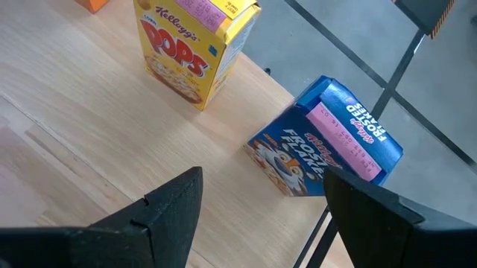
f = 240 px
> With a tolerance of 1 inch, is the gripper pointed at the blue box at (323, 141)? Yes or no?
No.
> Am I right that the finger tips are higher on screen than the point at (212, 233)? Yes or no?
Yes.
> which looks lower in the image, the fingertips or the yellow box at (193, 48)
The fingertips.
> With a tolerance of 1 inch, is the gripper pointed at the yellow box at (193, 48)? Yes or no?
No.
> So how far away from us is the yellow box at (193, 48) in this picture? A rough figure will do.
About 6 inches.
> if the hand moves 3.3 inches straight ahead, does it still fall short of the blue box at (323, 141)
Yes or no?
No.
